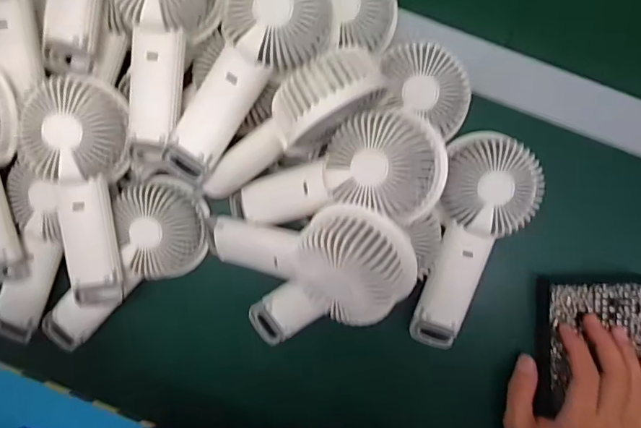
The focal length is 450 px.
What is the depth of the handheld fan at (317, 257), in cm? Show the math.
Endpoints: (216, 217), (392, 309)
Actual span ≈ 15.4 cm
Apparent span = √((392 - 216)² + (309 - 217)²) = 199 px
Distance from the camera = focal length · actual span / apparent span = 450 · 15.4 / 199 = 34.8 cm
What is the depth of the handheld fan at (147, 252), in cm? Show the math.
Endpoints: (41, 326), (209, 212)
Actual span ≈ 18.2 cm
Apparent span = √((209 - 41)² + (326 - 212)²) = 203 px
Distance from the camera = focal length · actual span / apparent span = 450 · 18.2 / 203 = 40.3 cm
